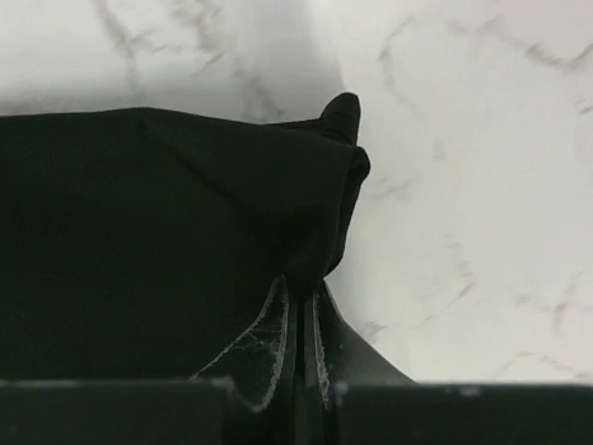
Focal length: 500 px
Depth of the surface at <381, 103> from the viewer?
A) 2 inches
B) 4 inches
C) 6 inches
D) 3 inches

C

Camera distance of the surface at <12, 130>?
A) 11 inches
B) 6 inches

B

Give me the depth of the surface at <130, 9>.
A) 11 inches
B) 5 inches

B

